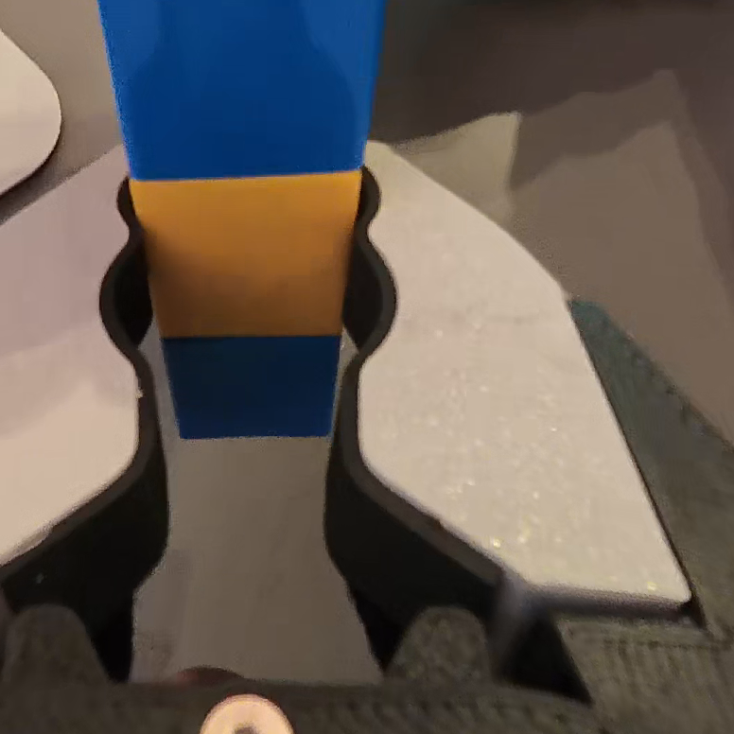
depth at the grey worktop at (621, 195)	0.308 m
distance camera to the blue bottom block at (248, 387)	0.136 m
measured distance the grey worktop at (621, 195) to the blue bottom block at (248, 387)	0.220 m
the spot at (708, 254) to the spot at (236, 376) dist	0.239 m
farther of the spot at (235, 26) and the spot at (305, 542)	the spot at (305, 542)
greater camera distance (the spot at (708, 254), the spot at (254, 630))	the spot at (708, 254)
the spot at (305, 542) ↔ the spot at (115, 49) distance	0.169 m
